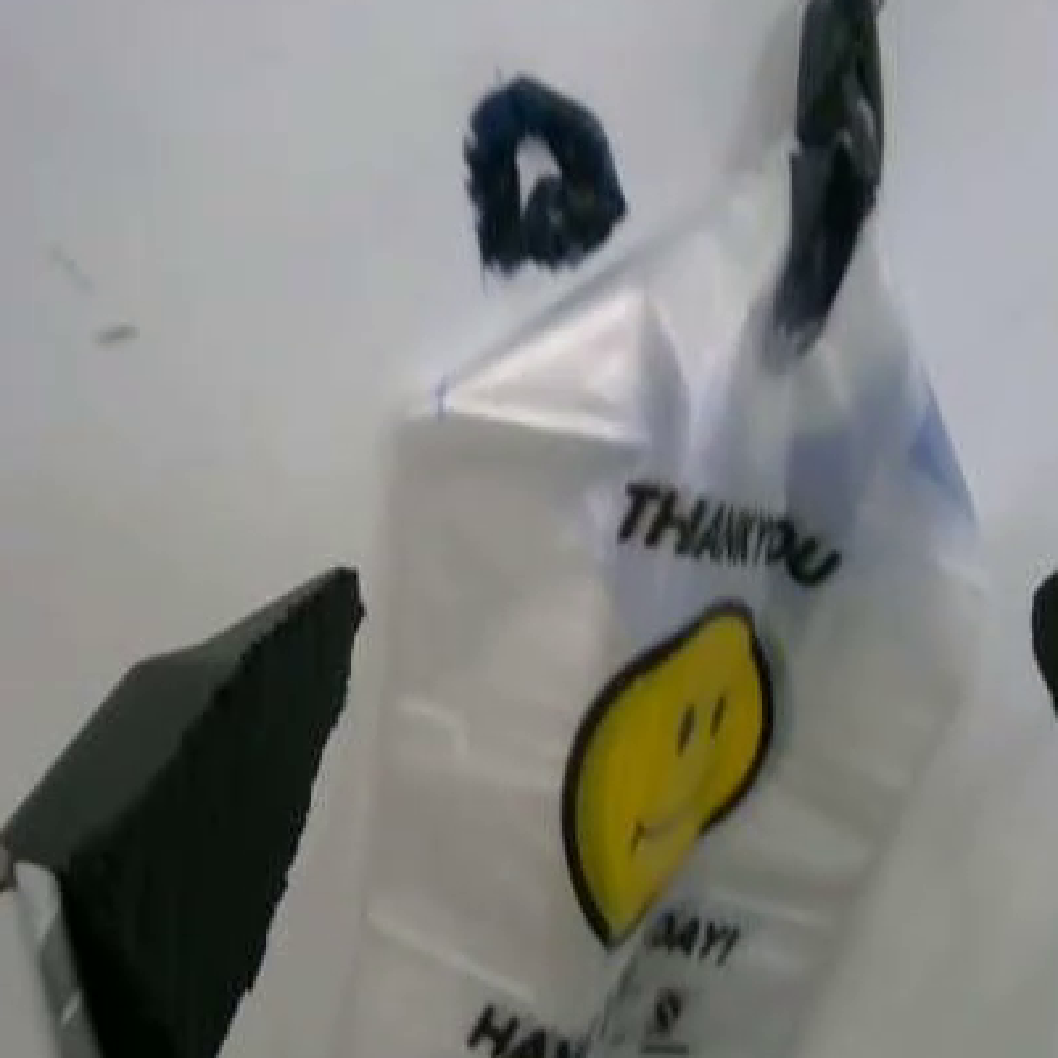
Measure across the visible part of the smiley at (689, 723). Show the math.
Actual size ≈ 13.2 cm
Opposite edges: (568, 866), (759, 641)
Size in pixels = sqrt((759 - 568)^2 + (866 - 641)^2) = 295 px
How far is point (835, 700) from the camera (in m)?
0.421
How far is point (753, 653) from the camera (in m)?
0.404
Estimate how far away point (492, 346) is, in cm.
33.4
